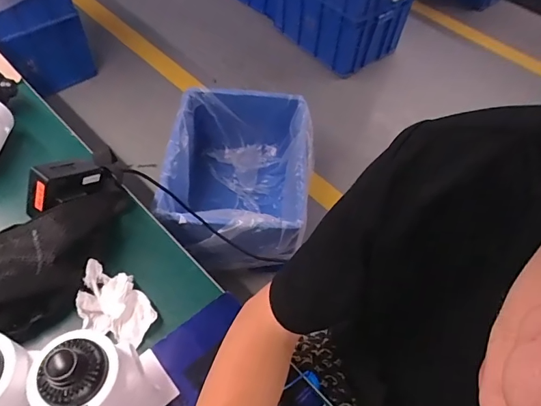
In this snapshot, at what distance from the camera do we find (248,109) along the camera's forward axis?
4.822 feet

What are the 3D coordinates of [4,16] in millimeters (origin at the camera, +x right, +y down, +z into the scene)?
(-941, -661, 1439)

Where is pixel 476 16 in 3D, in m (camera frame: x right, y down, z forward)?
(0.676, -0.613, 1.336)

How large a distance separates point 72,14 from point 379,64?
121.4 centimetres

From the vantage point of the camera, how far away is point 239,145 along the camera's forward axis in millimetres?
1597

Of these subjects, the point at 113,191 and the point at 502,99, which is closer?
the point at 113,191

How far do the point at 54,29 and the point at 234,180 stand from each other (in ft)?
2.80

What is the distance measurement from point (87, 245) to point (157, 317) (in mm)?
131

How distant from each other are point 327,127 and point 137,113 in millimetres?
845

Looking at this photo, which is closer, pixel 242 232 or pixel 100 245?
pixel 100 245

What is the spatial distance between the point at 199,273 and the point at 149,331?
0.300 feet

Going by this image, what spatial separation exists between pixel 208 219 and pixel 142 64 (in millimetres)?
1046

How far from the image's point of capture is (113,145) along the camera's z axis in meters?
1.77

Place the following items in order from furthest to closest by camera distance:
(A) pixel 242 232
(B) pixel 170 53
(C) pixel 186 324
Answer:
(B) pixel 170 53 → (A) pixel 242 232 → (C) pixel 186 324

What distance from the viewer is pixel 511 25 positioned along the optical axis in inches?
50.38

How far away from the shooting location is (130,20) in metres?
2.15

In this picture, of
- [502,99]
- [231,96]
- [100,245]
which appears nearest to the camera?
[100,245]

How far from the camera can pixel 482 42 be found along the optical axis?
138.0 cm

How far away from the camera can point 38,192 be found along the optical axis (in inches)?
18.85

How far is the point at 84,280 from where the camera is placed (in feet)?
1.55

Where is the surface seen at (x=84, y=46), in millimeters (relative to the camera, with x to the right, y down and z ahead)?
(-729, -611, 1594)

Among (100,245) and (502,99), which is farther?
(502,99)

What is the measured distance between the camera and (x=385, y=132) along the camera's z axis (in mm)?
1776
